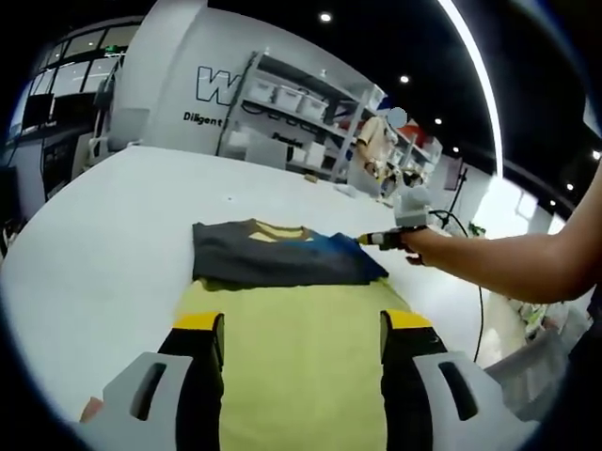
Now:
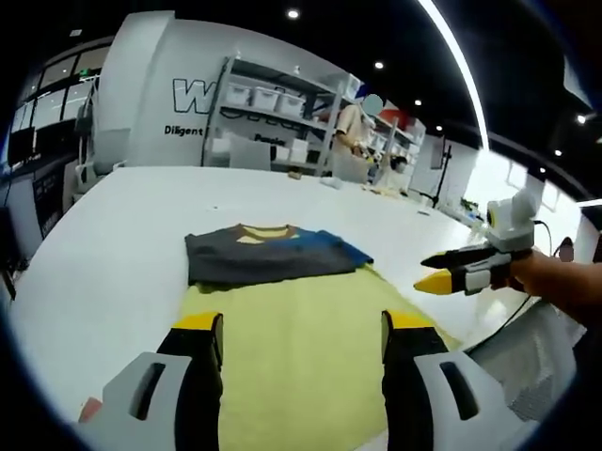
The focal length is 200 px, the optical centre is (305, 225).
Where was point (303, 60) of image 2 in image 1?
[330, 65]
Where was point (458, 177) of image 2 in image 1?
[470, 200]
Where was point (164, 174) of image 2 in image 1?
[178, 158]
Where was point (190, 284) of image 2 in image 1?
[194, 278]
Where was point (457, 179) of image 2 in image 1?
[468, 203]
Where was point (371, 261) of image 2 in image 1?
[386, 275]
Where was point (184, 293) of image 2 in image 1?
[187, 287]
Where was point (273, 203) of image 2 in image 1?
[288, 203]
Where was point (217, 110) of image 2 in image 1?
[239, 103]
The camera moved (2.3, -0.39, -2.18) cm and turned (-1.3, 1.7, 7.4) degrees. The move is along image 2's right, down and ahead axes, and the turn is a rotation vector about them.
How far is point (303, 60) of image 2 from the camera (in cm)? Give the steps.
In image 1: (330, 65)
Lens distortion: too large to triangulate
Estimated depth ≈ 232.2 cm
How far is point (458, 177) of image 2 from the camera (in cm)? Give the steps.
In image 1: (470, 200)
Lens distortion: too large to triangulate
Estimated depth ≈ 411.8 cm
